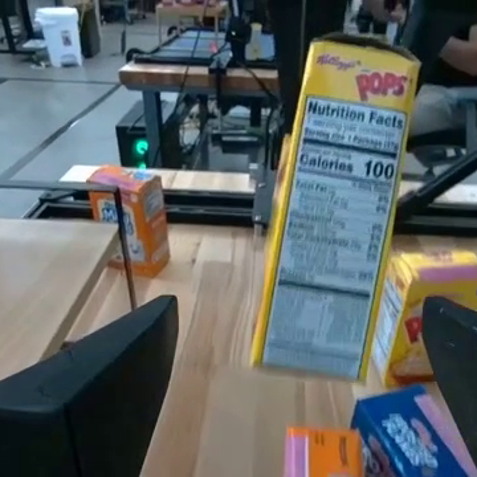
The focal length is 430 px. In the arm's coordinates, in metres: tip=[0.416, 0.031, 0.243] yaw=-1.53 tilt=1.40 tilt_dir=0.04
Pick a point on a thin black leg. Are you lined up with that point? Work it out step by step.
Thin black leg: at (125, 252)
Going straight down, the gripper lands: below the picture
Error right in the picture ≈ -0.126 m
Error up in the picture ≈ 0.219 m
Picture right, in the arm's axes = (cos(yaw), sin(yaw)) = (cos(-1.53), sin(-1.53)) = (0.041, -0.999)
Picture up, in the arm's axes = (-sin(yaw), cos(yaw)) = (0.999, 0.041)
Move = error right × picture right + error up × picture up = -0.126 × (0.041, -0.999) + 0.219 × (0.999, 0.041) = (0.214, 0.135) m
Goal = tip + move = (0.416, 0.031) + (0.214, 0.135) = (0.630, 0.166) m
Length of the move = √(0.214² + 0.135²) = 0.253 m
Lined up (within 0.02 m)? 0.253 ≥ 0.02, so no
